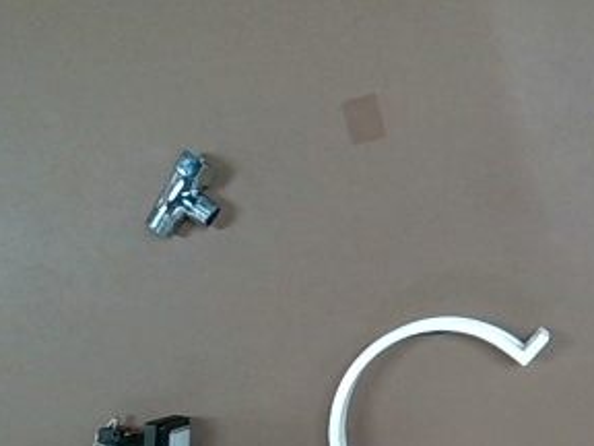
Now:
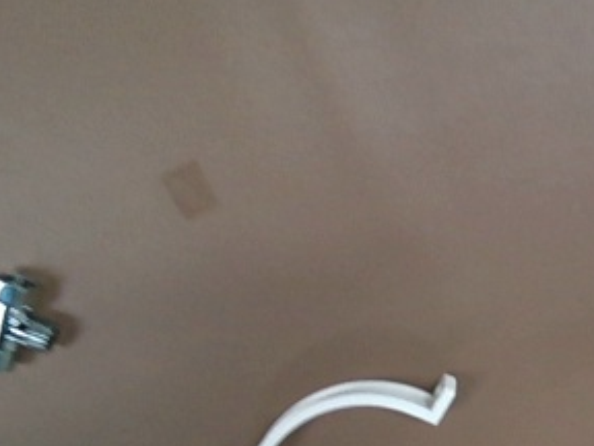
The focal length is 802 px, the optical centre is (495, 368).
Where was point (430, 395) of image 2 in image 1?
[522, 343]
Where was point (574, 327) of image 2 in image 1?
out of view
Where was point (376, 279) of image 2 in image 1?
[500, 229]
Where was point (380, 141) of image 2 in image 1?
[532, 112]
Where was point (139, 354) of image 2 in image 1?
[280, 249]
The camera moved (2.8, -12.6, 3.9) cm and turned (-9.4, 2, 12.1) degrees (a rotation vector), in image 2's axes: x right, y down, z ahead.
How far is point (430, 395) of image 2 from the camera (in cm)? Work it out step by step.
Match in image 1: (522, 343)
Lens distortion: small
With the camera's turn undone = (522, 343) rotated by (9.4, -2, -12.1) degrees = (474, 208)
Shift in y = 208 - 395 = -187 px
Pixels from centre = 208 - 368 = -160 px
Depth = (focal length × move down - pixels from centre × move ahead) / shift = (802 × (-12.6) - (-160) × 3.9) / (-187) = (-10105.2 - (-624)) / (-187) = -9481.2 / (-187) = 50.7 cm
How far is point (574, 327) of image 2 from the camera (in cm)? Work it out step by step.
Match in image 1: out of view, so can't triangulate
Depth ≈ 50.6 cm
